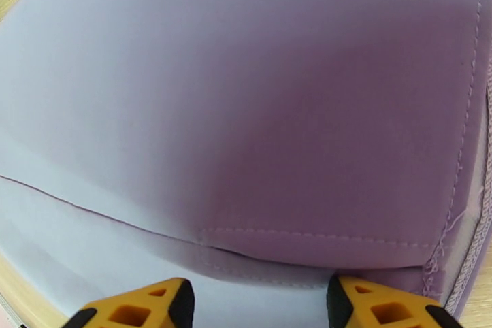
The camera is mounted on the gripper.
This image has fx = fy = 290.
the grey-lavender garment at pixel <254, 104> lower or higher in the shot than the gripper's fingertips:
Higher.
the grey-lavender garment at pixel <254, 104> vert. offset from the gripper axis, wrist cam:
Up 5.7 centimeters.
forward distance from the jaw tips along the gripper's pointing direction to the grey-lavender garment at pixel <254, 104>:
2.8 centimeters.
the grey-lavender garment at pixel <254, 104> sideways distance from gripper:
Left 0.3 centimeters.
